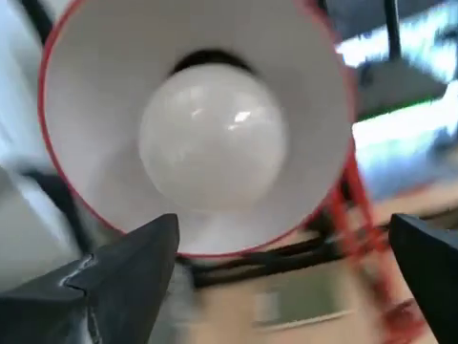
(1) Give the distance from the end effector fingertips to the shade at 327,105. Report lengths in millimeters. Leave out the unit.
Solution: 84
